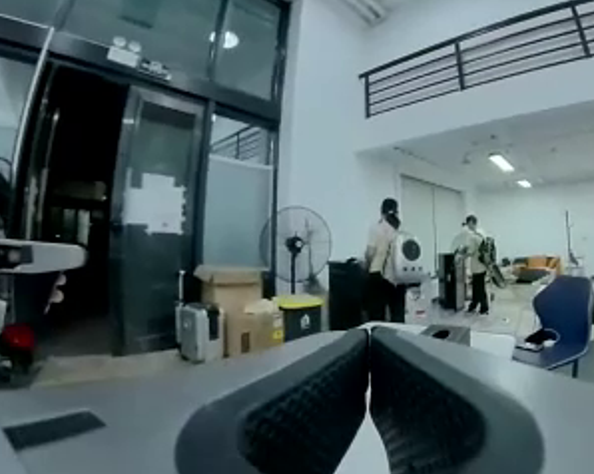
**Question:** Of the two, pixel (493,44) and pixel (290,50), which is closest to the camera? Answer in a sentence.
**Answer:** Pixel (493,44) is nearer.

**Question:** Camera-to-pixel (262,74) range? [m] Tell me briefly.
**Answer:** 3.56m from the camera.

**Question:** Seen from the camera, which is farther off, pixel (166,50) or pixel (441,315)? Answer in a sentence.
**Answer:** Pixel (441,315) is further.

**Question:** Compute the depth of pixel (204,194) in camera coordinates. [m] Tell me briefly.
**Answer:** Roughly 3.08m.

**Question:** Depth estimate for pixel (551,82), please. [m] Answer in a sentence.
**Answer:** That's 2.02m.

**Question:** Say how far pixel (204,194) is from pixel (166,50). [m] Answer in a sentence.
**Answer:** It comes to 1.58m.

